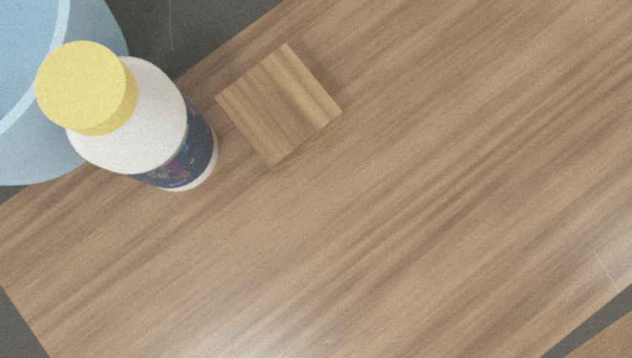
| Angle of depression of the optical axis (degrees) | 83° |
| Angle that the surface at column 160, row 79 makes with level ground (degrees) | 68° |
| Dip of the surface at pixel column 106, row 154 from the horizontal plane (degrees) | 68° |
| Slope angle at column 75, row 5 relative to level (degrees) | 88° |
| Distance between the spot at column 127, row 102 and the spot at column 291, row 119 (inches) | 4 inches |
